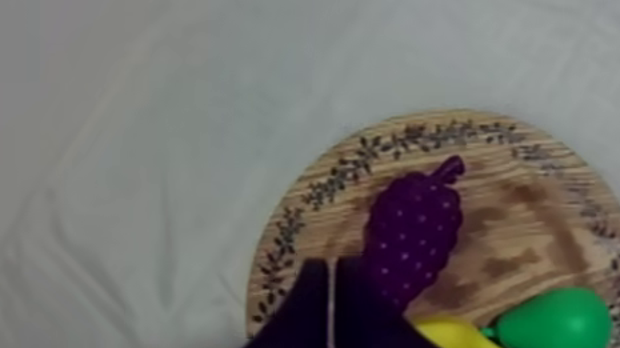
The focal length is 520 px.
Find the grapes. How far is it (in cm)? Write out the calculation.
Pixel: (414, 232)
Endpoints: (368, 217), (457, 242)
Span in pixels = sqrt((457 - 368)**2 + (242 - 217)**2) = 92 px
Actual span ~ 6.9 cm
Depth = focal length * actual span / span in pixels = 520 * 6.9 / 92 = 39.0 cm
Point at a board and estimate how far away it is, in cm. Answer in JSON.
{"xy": [563, 199], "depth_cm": 38.5}
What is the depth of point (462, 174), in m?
0.395
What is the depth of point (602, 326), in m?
0.308
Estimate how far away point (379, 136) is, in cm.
42.8
